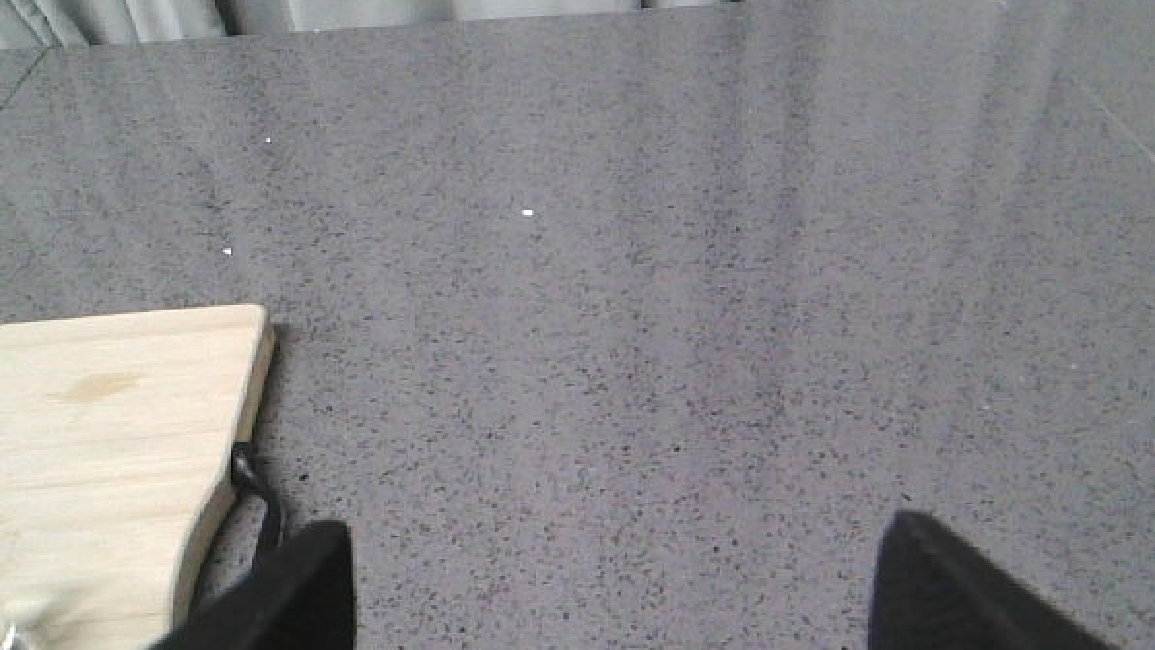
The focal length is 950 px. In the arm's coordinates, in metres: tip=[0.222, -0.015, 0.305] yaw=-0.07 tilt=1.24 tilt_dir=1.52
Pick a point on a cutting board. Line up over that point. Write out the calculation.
Cutting board: at (127, 408)
Going straight down, the gripper lands: below the image
Gap right in the image ~ -0.208 m
Gap up in the image ~ 0.207 m
Image right, in the arm's axes = (cos(yaw), sin(yaw)) = (cos(-0.07), sin(-0.07)) = (0.998, -0.070)
Image up, in the arm's axes = (-sin(yaw), cos(yaw)) = (0.070, 0.998)
Move = gap right * image right + gap up * image up = -0.208 * (0.998, -0.070) + 0.207 * (0.070, 0.998) = (-0.193, 0.221) m
Goal = tip + move = (0.222, -0.015) + (-0.193, 0.221) = (0.029, 0.206) m
Distance to move = sqrt((-0.193)**2 + 0.221**2) = 0.293 m
Lined up before moving (within 0.02 m)? 0.293 >= 0.02, so no
